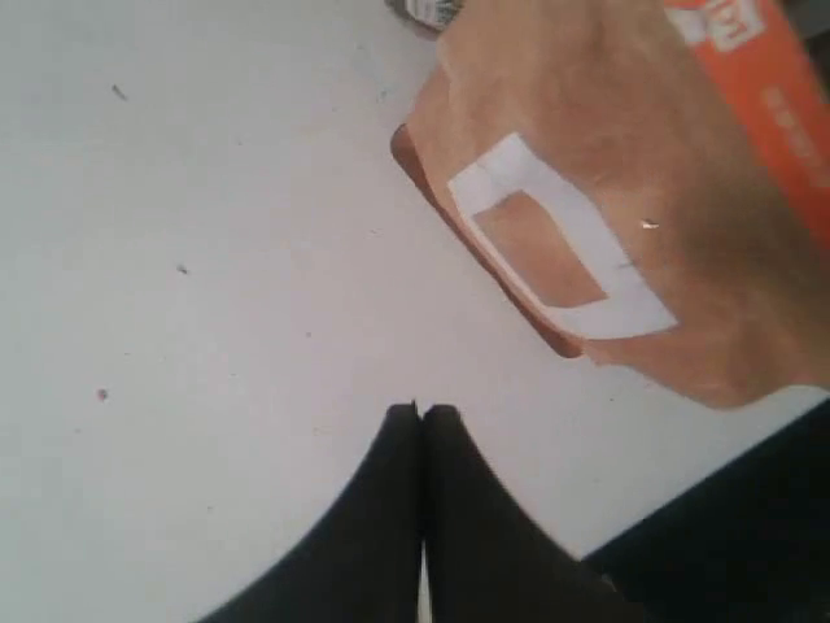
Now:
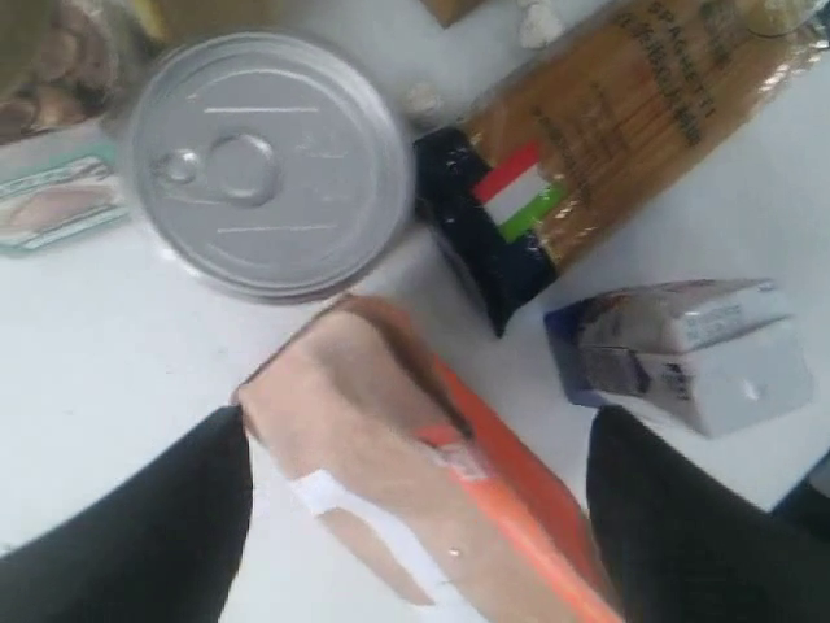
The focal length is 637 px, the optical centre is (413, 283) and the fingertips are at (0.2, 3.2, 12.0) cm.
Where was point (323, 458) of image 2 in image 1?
[517, 115]
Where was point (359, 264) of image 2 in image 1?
out of view
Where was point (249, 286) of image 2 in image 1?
out of view
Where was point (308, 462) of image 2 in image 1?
[497, 126]
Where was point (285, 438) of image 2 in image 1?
[480, 96]
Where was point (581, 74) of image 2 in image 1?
out of view
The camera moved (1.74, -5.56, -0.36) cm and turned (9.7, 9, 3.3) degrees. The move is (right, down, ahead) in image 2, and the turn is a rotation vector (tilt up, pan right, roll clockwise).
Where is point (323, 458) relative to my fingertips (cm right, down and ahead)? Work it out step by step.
In image 1: (517, 115)
Lens distortion: small
With the camera's turn undone = (517, 115) rotated by (-9.7, -9, -3.3) degrees = (408, 225)
Shift in y = 225 − 458 = -233 px
Pixels from centre = 225 − 283 = -58 px
Depth = (focal length × move down − pixels from centre × move ahead) / shift = (637 × (-5.56) − (-58) × (-0.36)) / (-233) = (-3541.72 − 20.88) / (-233) = -3562.6 / (-233) = 15.3 cm
Right of the camera = (x − centre x) × depth / focal length = (323 − 413) × 15.3 / 637 = -2.2 cm
Down from the camera = (y − centre y) × depth / focal length = (458 − 283) × 15.3 / 637 = 4.2 cm
Offset = (right, down, depth) − fingertips = (-2.2, 4.2, 15.3) − (0.2, 3.2, 12.0) = (-2.4, 1.0, 3.3) cm
Between the fingers? no
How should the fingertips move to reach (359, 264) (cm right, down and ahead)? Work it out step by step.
In image 1: out of view, so can't triangulate
Estimated depth ≈ 17.4 cm
Right of the camera = (x − centre x) × depth / focal length = (359 − 413) × 17.4 / 637 = -1.5 cm
Down from the camera = (y − centre y) × depth / focal length = (264 − 283) × 17.4 / 637 = -0.5 cm
Offset = (right, down, depth) − fingertips = (-1.5, -0.5, 17.4) − (0.2, 3.2, 12.0) = (-1.7, -3.7, 5.4) cm
Between the fingers? no
